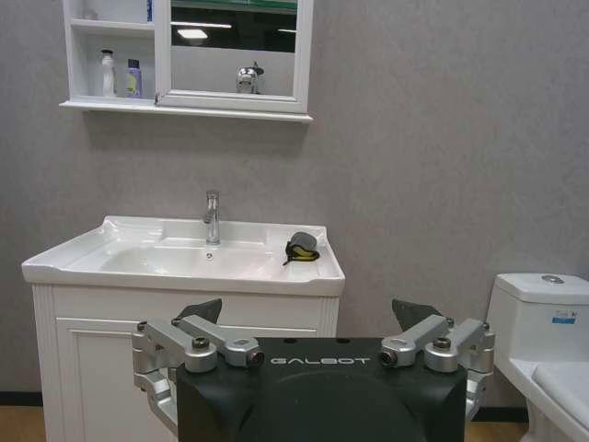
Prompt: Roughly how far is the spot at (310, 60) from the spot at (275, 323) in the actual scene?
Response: From the spot at (310, 60) to the spot at (275, 323) it is 0.88 meters.

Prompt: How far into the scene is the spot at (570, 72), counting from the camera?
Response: Looking through the camera, the spot at (570, 72) is about 1.24 meters away.

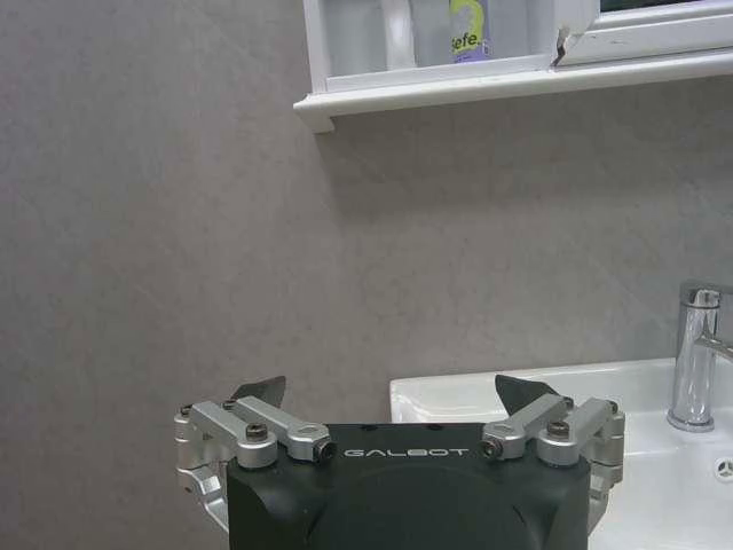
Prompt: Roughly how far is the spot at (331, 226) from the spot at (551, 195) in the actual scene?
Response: From the spot at (331, 226) to the spot at (551, 195) it is 0.31 meters.

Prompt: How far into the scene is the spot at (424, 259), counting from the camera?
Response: Looking through the camera, the spot at (424, 259) is about 0.65 meters away.

